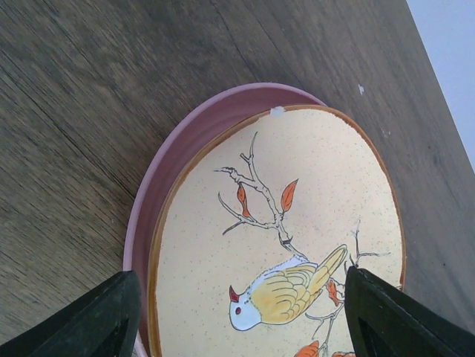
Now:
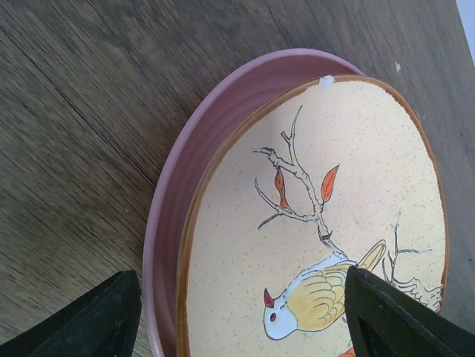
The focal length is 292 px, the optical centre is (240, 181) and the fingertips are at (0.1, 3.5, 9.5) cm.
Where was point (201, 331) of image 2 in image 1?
[170, 318]
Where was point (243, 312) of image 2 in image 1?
[210, 305]
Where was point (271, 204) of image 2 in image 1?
[234, 213]
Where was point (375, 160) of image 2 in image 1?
[332, 174]
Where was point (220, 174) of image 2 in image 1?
[184, 190]
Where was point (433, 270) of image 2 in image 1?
[392, 271]
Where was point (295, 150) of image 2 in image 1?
[254, 168]
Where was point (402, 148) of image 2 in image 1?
[357, 163]
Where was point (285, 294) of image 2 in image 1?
[249, 291]
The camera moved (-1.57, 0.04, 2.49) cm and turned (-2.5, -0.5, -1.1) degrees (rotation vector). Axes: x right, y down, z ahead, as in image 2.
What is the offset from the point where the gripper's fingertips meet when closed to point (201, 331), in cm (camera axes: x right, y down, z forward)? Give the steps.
In image 1: (170, 318)
Lens distortion: small
With the camera's turn undone = (170, 318) rotated by (2.5, 0.5, 1.1) degrees = (172, 301)
Shift in y = 301 − 331 = -30 px
Pixels from centre = 301 − 181 = 120 px
Depth = (focal length × move down − pixels from centre × move ahead) / shift = (292 × 0.04 − 120 × 2.49) / (-30) = (11.68 − 298.8) / (-30) = -287.12 / (-30) = 9.6 cm
Right of the camera = (x − centre x) × depth / focal length = (201 − 240) × 9.6 / 292 = -1.3 cm
Down from the camera = (y − centre y) × depth / focal length = (331 − 181) × 9.6 / 292 = 4.9 cm
From the fingertips = (right, down, depth) − fingertips = (-1.3, 4.9, 9.6) − (0.1, 3.5, 9.5) = (-1.4, 1.4, 0.1) cm
Would closing now pinch that exact spot? maybe
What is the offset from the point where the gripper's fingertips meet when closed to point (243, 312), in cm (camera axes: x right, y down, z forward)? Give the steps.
In image 1: (210, 305)
Lens distortion: small
With the camera's turn undone = (210, 305) rotated by (2.5, 0.5, 1.1) degrees = (211, 290)
Shift in x = 211 − 243 = -32 px
Pixels from centre = 211 − 240 = -29 px
Depth = (focal length × move right − pixels from centre × move ahead) / shift = (292 × (-1.57) − (-29) × 2.49) / (-32) = (-458.44 − (-72.21)) / (-32) = -386.23 / (-32) = 12.1 cm
Right of the camera = (x − centre x) × depth / focal length = (243 − 240) × 12.1 / 292 = 0.1 cm
Down from the camera = (y − centre y) × depth / focal length = (312 − 181) × 12.1 / 292 = 5.4 cm
From the fingertips = (right, down, depth) − fingertips = (0.1, 5.4, 12.1) − (0.1, 3.5, 9.5) = (0.0, 1.9, 2.6) cm
Would closing now pinch that exact spot? no
